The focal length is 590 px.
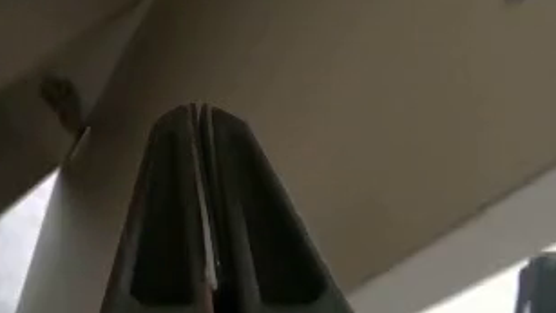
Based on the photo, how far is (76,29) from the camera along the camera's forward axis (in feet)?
1.374

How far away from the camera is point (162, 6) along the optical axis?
491 millimetres

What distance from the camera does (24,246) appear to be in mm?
708

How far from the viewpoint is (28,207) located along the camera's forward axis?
731 mm

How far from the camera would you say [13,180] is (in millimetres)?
625

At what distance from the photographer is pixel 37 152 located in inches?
25.45

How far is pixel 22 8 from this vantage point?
0.399m

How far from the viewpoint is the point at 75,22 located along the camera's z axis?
1.383 ft

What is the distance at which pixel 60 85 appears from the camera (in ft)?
1.904
